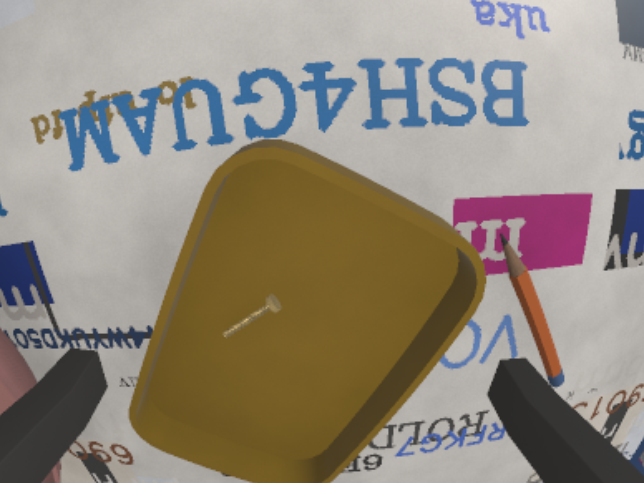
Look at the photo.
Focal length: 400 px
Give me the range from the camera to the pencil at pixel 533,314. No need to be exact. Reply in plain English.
The picture puts the pencil at pixel 533,314 at a depth of 160 mm.
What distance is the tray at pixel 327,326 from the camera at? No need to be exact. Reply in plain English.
The estimated depth of the tray at pixel 327,326 from the camera is 163 mm.
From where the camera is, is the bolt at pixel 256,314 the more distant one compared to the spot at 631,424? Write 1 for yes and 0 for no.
0
